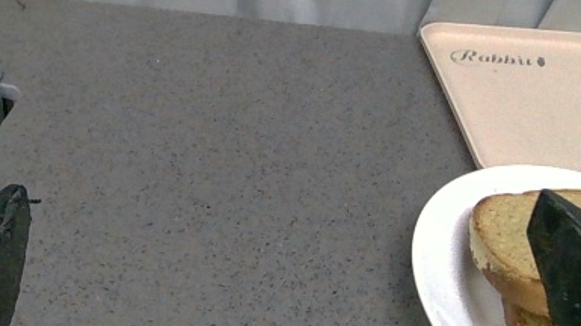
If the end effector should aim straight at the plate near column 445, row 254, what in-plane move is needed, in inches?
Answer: Right: 5 in, down: 8 in
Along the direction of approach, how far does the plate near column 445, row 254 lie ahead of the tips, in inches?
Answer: About 8 in
